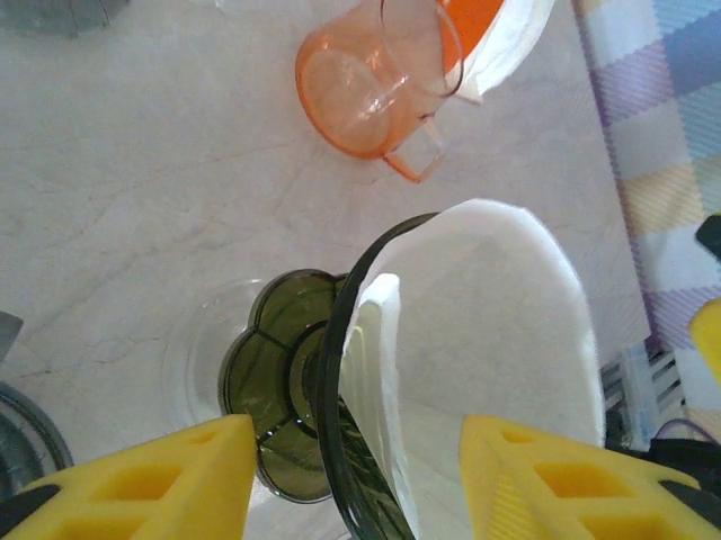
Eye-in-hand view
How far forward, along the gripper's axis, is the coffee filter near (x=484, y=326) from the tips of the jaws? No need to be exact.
Approx. 2 in.

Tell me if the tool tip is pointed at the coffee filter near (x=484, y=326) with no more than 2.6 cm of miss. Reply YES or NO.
NO.

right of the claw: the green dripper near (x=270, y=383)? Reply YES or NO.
NO.

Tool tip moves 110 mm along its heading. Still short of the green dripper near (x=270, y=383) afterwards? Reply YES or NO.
NO.

